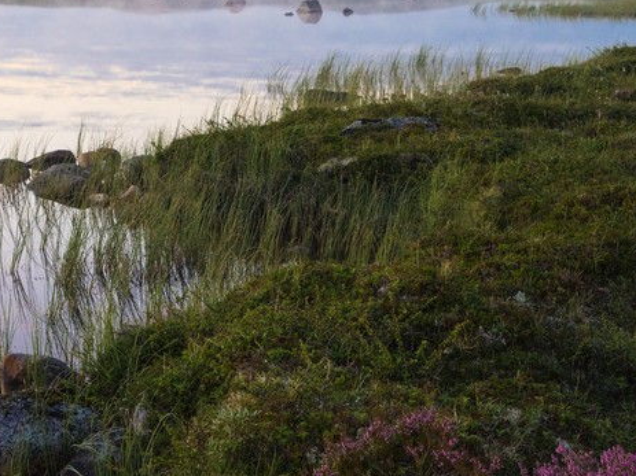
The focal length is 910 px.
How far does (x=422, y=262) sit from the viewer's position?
26.2ft

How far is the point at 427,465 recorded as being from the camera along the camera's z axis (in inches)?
172

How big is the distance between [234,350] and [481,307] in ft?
5.67

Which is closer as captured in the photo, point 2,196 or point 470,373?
point 470,373

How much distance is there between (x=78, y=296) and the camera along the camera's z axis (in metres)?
8.98

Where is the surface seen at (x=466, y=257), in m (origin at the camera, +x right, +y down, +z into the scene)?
(1.27, 0.16, 8.01)

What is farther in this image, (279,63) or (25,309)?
(279,63)

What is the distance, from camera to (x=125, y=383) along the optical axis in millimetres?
6437

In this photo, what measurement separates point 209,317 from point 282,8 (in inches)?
1930

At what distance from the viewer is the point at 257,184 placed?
11.6 metres

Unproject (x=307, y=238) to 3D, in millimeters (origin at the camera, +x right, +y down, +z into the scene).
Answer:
(-133, 0, 10759)

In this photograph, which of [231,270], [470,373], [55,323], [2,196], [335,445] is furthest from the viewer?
[2,196]

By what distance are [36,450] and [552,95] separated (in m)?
13.0

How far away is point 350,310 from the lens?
6.40m

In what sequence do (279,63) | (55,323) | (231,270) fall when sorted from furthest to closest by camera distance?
(279,63)
(231,270)
(55,323)

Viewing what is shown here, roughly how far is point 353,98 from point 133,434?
13.1 metres

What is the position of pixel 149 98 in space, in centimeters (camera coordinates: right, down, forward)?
(-387, -321, 2066)

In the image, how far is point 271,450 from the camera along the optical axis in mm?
4824

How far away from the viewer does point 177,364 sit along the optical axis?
633cm

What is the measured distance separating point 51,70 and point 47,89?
3.19m

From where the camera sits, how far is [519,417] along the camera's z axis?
4.97m

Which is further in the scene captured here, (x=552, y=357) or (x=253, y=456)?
(x=552, y=357)

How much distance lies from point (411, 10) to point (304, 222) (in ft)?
143
